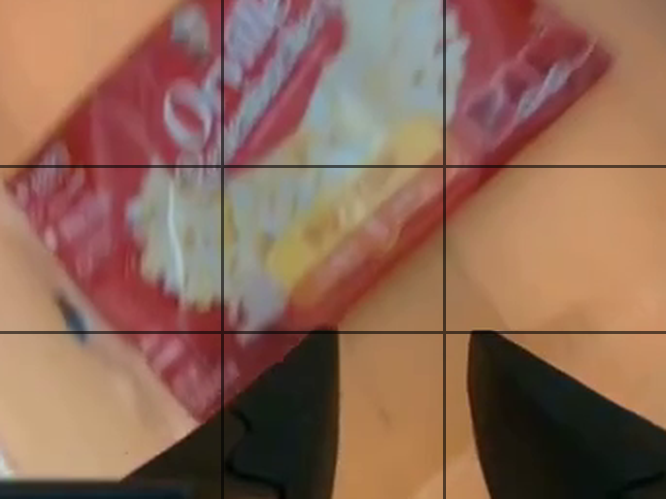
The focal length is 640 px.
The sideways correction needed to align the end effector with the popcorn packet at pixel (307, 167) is 1 inch left.
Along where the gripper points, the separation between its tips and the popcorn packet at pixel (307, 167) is 4 inches.
